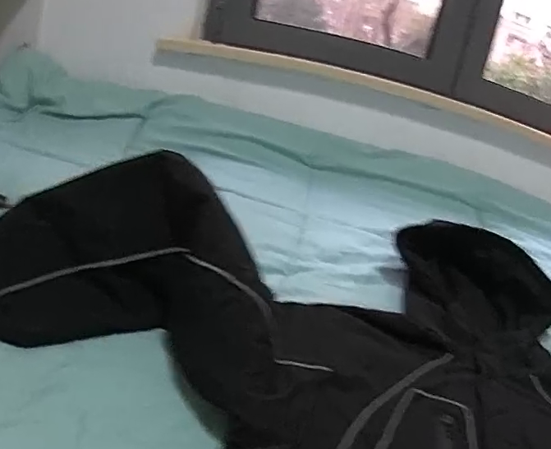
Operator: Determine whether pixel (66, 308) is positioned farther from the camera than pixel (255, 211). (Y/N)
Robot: N
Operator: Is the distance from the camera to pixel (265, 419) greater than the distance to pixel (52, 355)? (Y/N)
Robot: N
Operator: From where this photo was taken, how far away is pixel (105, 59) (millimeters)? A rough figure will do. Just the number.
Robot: 1176
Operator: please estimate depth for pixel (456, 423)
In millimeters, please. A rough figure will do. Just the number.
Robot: 447
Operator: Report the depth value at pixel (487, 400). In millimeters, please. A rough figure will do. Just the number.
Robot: 491
